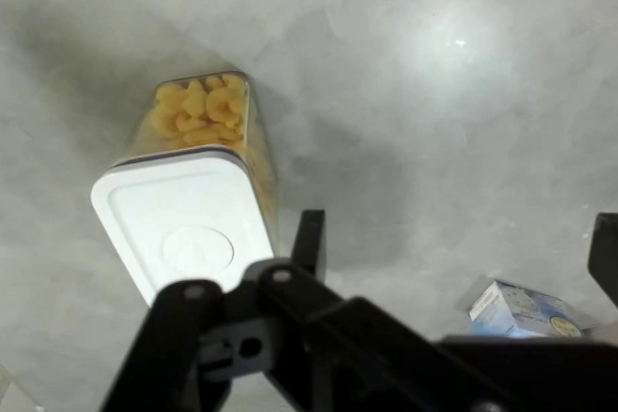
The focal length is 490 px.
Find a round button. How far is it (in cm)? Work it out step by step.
Position in the image: (196, 246)
Endpoints: (162, 251), (233, 251)
Size in the image = 233 - 162 = 71 px
Real size ≈ 5.1 cm
Depth = focal length · real size / size in the image = 490 · 5.1 / 71 = 35.2 cm
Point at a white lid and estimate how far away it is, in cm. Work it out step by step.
Position in the image: (175, 201)
Endpoints: (115, 247), (255, 200)
Size in the image = √((255 - 115)² + (247 - 200)²) = 148 px
Real size ≈ 10.7 cm
Depth = focal length · real size / size in the image = 490 · 10.7 / 148 = 35.4 cm
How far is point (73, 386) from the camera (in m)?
0.696
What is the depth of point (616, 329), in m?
0.756
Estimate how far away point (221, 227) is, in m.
0.357
